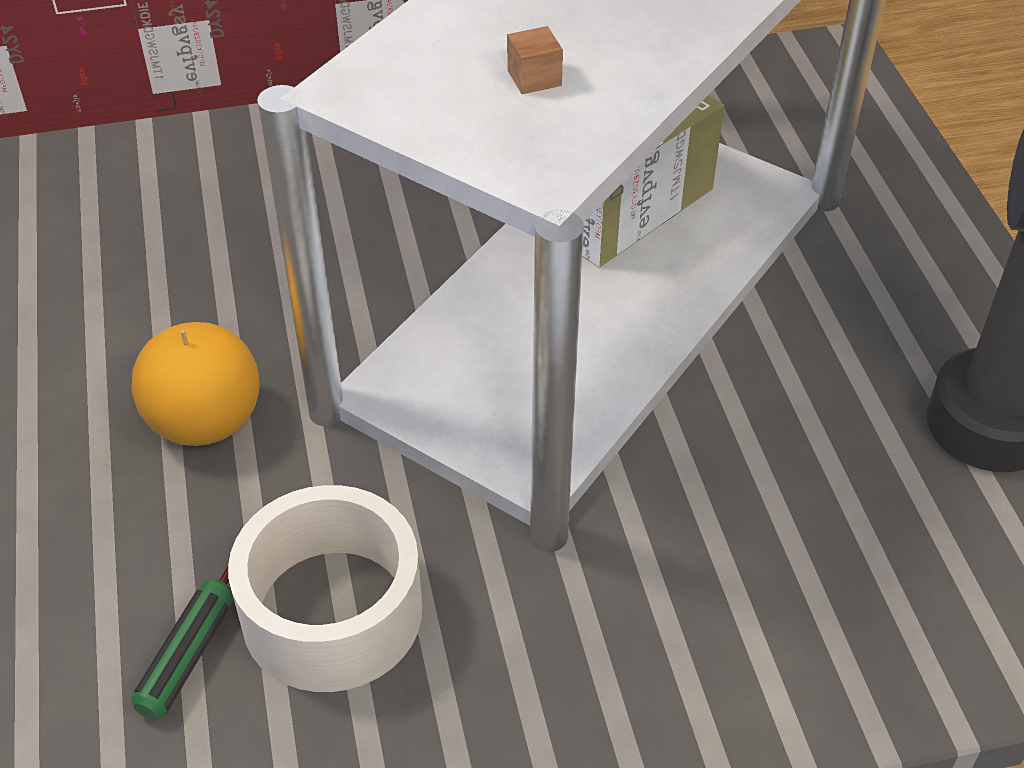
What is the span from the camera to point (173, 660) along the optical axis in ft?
2.299

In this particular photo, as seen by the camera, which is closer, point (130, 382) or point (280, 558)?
point (280, 558)

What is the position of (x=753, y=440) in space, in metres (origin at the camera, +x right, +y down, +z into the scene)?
(0.141, 0.033, 0.821)

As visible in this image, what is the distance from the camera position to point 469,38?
698 millimetres

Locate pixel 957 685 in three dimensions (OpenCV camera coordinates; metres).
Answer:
(0.226, 0.153, 0.714)

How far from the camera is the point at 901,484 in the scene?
2.623ft

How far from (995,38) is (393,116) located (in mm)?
2087

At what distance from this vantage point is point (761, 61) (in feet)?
3.508

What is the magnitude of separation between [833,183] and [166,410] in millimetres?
459

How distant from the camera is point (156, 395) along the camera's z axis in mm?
775

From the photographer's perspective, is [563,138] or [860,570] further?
[860,570]

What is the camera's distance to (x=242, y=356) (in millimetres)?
793

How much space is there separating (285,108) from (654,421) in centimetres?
29.7

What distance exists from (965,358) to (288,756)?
440 millimetres

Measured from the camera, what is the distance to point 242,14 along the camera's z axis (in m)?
1.203

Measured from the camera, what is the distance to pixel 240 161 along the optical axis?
99.0 cm

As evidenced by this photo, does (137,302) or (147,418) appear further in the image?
(137,302)
